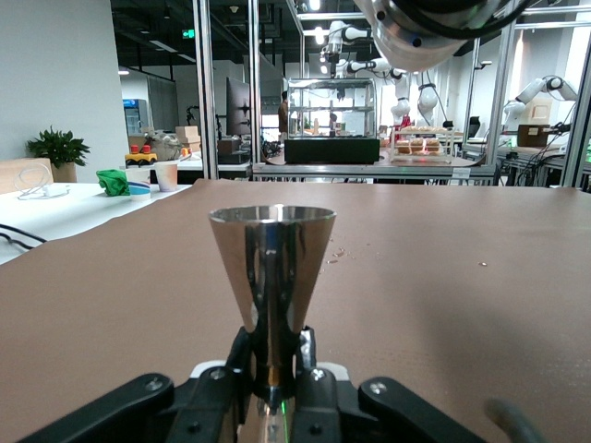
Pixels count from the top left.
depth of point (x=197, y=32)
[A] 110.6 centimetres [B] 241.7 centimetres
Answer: A
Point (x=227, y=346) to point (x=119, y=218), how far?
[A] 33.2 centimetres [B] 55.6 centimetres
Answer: B
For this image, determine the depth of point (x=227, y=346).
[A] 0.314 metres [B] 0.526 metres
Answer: A
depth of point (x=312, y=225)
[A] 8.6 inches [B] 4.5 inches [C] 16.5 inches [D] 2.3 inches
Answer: B
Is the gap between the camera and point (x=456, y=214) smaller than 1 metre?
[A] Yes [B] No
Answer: A
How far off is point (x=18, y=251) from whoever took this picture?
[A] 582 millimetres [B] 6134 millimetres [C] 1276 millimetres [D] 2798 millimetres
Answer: A
